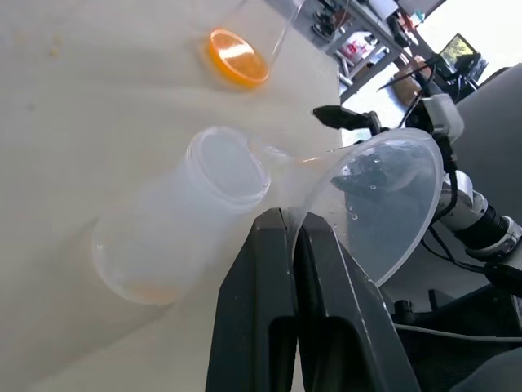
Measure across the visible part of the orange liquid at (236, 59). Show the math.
Actual span ~ 8.7 cm
Opposite edges: (210, 36), (262, 83)
Apparent span = sqrt((262 - 210)**2 + (83 - 36)**2) = 70 px
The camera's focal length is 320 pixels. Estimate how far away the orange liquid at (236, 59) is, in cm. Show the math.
Distance = focal length * actual span / apparent span = 320 * 8.7 / 70 = 39.8 cm
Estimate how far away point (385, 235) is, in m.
0.13
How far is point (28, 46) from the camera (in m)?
0.25
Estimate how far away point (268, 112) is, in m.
0.41
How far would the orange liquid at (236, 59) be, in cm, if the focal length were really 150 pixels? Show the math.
Distance = focal length * actual span / apparent span = 150 * 8.7 / 70 = 18.6 cm
